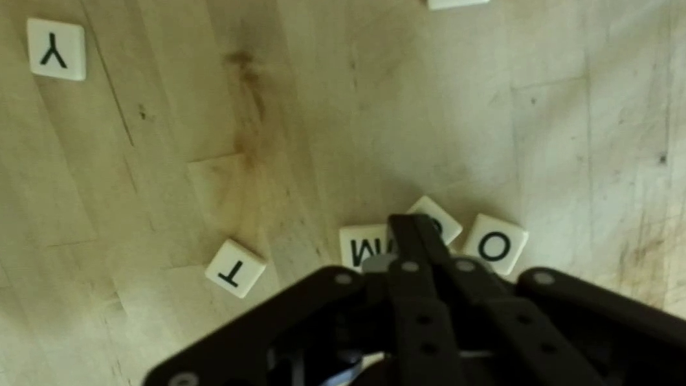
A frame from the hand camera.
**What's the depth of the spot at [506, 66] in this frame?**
Around 15.6 centimeters.

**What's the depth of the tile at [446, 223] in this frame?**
Around 17.2 centimeters.

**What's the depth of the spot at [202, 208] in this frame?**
Around 18.0 centimeters.

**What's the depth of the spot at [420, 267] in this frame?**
Around 12.9 centimeters.

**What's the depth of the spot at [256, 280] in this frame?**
Around 18.8 centimeters.

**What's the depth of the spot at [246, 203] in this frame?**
Around 17.8 centimeters.

